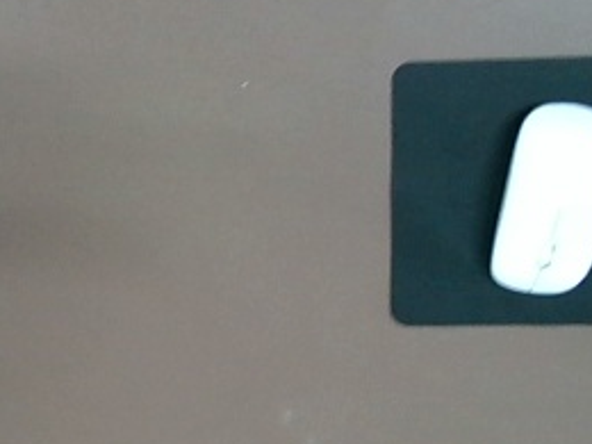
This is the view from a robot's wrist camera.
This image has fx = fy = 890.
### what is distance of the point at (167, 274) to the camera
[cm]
That's 54.9 cm.

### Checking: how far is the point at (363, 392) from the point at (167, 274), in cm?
Best guess: 14.4 cm.

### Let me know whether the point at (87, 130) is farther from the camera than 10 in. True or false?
true

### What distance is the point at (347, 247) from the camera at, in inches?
The point at (347, 247) sits about 21.7 in away.

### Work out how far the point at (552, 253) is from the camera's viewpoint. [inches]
Depth: 21.0 in.

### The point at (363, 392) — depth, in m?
About 0.578 m from the camera.

